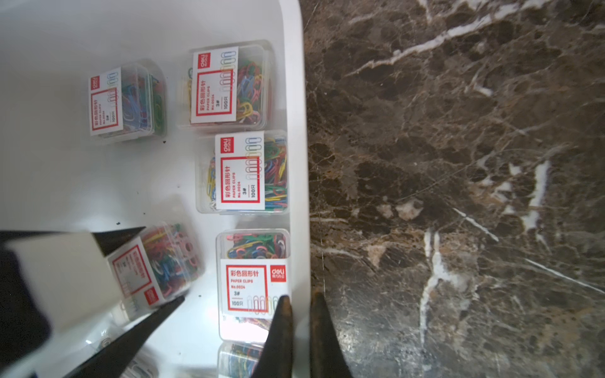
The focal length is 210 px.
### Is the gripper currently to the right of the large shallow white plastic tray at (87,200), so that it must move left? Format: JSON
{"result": true}

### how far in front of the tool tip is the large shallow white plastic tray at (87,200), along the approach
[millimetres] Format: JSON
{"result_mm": 110}

